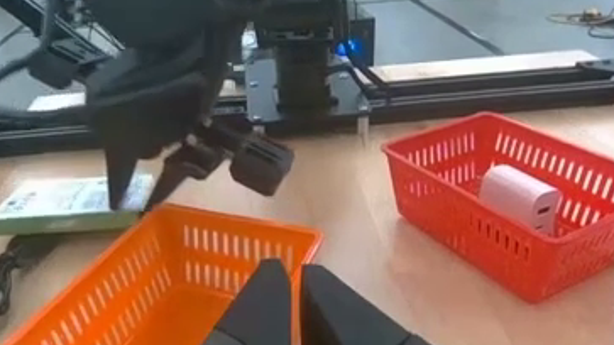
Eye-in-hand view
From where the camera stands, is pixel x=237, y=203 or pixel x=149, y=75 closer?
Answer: Pixel x=149, y=75
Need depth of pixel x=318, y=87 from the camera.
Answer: 576 mm
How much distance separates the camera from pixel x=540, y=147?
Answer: 426 mm
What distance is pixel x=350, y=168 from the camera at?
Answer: 514 mm
